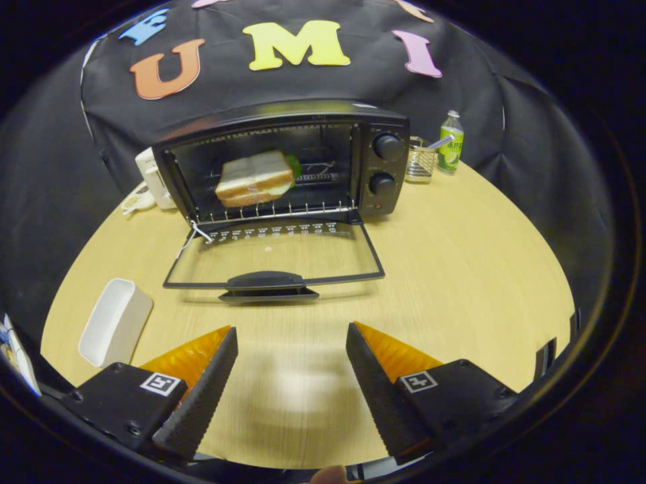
the wooden table near (461, 282) camera distance ... 25 cm.
the scale near (570, 141) depth (from camera) ... No scale in view.
